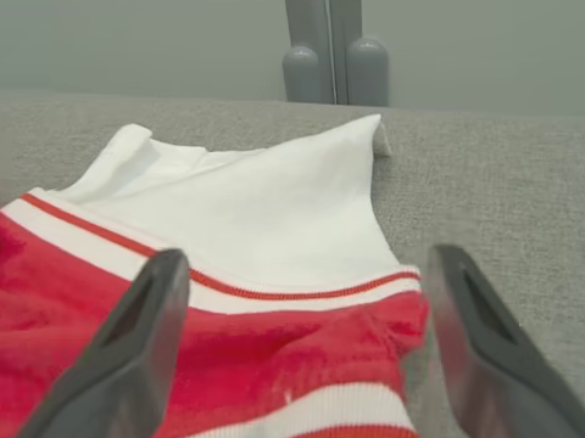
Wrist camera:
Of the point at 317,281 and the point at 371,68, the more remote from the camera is the point at 371,68.
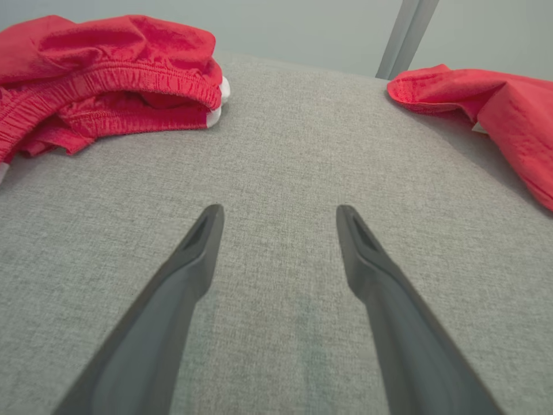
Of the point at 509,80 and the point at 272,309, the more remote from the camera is the point at 509,80.
